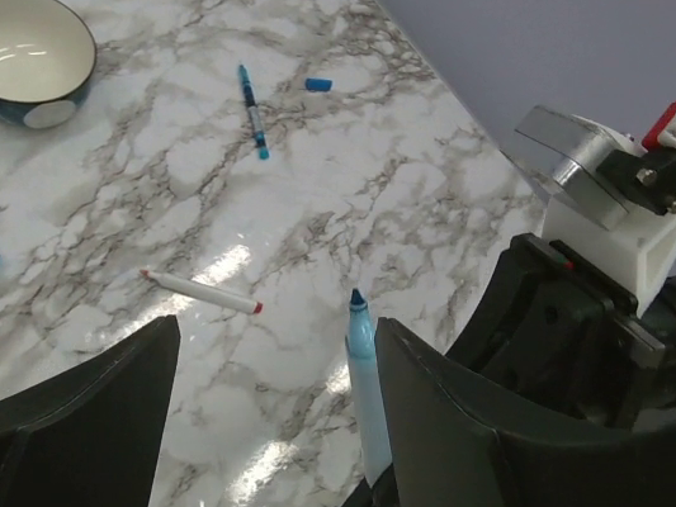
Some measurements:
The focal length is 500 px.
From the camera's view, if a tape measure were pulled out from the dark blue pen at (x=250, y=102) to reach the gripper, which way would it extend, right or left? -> Right
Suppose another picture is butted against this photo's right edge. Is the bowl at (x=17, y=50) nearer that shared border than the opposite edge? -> No
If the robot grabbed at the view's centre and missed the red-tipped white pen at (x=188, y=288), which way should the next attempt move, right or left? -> Left
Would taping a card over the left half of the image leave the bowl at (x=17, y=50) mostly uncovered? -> No
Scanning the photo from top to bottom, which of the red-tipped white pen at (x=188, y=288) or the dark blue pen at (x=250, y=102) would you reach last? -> The red-tipped white pen
